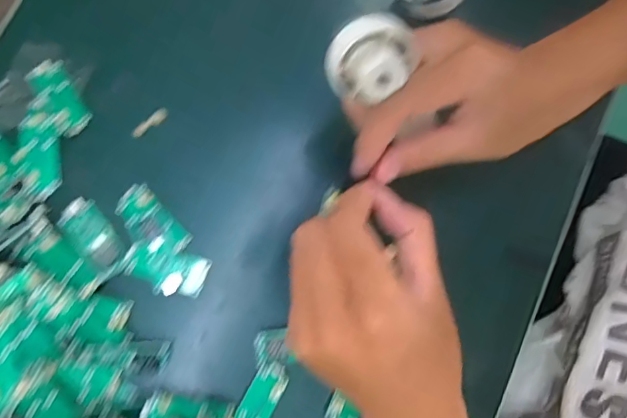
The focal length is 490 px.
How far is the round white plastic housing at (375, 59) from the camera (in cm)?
23.1
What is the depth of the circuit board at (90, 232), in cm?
30.6
